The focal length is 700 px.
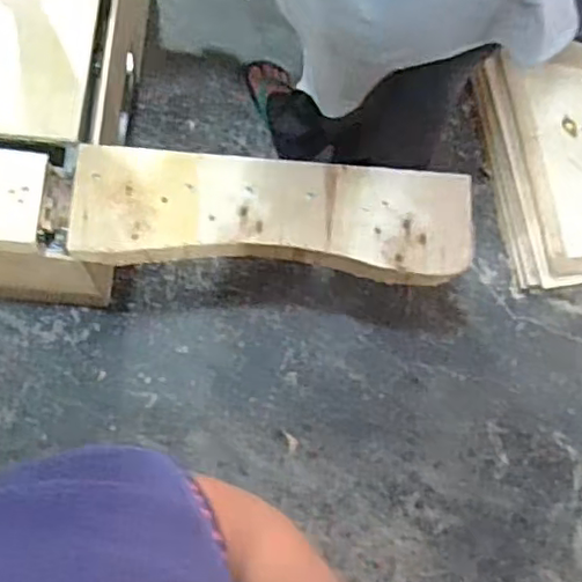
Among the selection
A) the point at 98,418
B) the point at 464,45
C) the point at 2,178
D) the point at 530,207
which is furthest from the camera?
the point at 530,207

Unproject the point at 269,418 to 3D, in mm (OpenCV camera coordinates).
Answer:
(-43, 244, 1349)

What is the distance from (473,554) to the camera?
133.3cm

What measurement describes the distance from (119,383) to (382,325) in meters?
0.524

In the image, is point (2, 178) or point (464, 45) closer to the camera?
point (464, 45)

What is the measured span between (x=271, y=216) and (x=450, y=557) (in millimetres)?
747

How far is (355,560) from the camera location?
1.304 metres

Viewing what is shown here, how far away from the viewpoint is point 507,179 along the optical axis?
1488mm

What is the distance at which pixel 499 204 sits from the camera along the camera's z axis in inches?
58.66

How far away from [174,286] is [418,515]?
2.076ft

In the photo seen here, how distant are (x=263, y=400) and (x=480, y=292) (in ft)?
1.620

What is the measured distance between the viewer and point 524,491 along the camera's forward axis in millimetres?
1365

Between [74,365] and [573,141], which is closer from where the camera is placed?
[74,365]

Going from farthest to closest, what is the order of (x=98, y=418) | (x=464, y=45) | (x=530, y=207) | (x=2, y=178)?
(x=530, y=207) > (x=98, y=418) > (x=2, y=178) > (x=464, y=45)

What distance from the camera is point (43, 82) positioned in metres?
0.980

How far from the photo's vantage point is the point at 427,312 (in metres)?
1.410

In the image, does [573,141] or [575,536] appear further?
[573,141]

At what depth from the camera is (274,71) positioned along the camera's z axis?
1.462 meters

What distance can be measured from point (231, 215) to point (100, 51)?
13.37 inches

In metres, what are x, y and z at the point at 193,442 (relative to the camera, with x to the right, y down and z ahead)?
(-0.183, 0.285, 1.320)

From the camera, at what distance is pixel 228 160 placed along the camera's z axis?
1016 millimetres

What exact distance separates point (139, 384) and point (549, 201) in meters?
0.909

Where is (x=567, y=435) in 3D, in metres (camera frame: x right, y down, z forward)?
(0.536, 0.280, 1.398)
